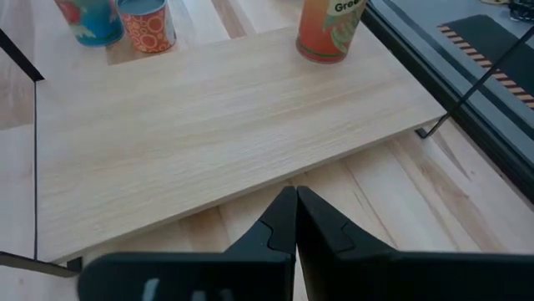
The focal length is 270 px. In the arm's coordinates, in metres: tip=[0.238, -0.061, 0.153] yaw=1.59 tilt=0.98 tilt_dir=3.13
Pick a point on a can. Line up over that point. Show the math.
Can: at (330, 17)
Going straight down, the gripper lands at: (276, 266)
Offset right in the image ≈ 0.053 m
Offset up in the image ≈ 0.229 m
Image right, in the arm's axes = (cos(yaw), sin(yaw)) = (cos(1.59), sin(1.59)) = (-0.019, 1.000)
Image up, in the arm's axes = (-sin(yaw), cos(yaw)) = (-1.000, -0.019)
Move = offset right × image right + offset up × image up = 0.053 × (-0.019, 1.000) + 0.229 × (-1.000, -0.019) = (-0.230, 0.049) m
Target = tip + move = (0.238, -0.061) + (-0.230, 0.049) = (0.008, -0.012) m
Distance to move = √((-0.230)² + 0.049²) = 0.235 m
Lined up before the move (within 0.02 m)? 0.235 ≥ 0.02, so no
